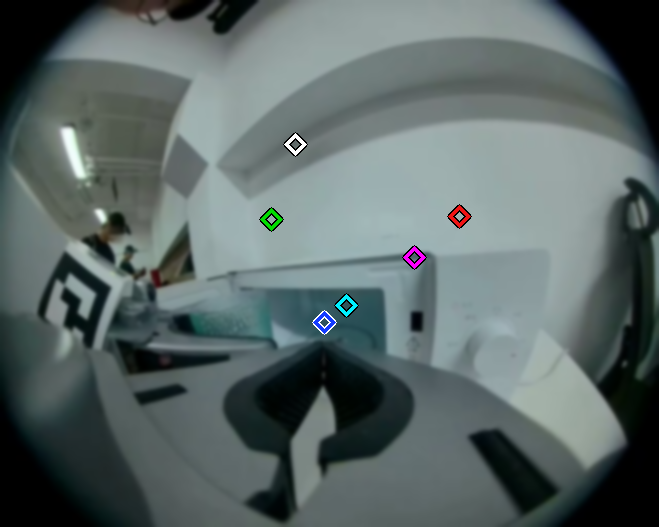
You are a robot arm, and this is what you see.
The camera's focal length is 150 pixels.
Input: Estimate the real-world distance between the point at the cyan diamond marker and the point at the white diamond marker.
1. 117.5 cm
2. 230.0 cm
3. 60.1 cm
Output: 3
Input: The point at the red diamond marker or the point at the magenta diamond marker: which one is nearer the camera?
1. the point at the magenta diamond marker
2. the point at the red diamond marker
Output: 1
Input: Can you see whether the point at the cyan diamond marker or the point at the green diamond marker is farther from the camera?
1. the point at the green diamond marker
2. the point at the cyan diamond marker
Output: 1
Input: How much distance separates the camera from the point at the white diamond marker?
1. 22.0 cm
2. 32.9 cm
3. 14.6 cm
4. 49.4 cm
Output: 4
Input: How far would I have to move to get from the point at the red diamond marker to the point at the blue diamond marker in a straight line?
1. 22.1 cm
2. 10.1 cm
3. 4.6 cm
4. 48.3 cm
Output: 4
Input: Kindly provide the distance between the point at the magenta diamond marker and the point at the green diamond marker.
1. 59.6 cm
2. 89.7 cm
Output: 1
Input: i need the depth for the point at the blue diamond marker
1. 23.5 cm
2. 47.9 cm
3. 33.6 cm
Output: 2
